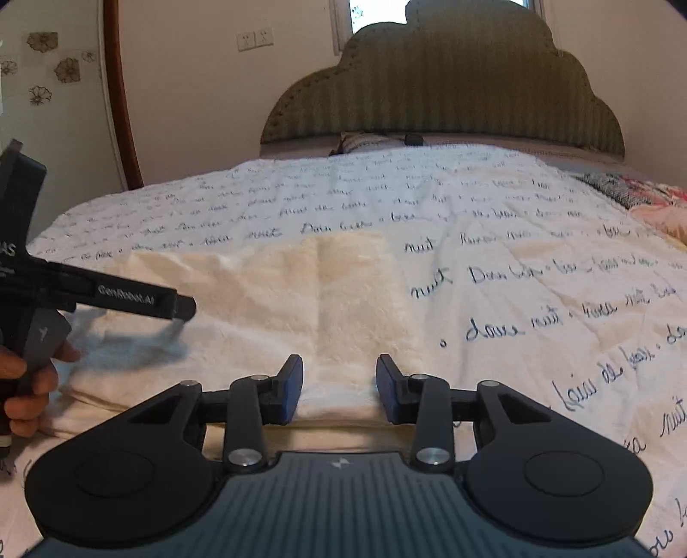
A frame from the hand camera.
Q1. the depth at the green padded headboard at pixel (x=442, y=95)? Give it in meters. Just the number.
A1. 1.25

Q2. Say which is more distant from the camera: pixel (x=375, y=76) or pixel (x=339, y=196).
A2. pixel (x=375, y=76)

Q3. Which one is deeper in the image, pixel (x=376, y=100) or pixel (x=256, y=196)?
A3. pixel (x=376, y=100)

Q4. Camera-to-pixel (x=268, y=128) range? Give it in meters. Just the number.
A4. 1.36

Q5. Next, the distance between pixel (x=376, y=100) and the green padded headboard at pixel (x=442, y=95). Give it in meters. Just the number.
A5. 0.32

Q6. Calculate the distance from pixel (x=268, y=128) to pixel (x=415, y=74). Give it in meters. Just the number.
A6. 0.74

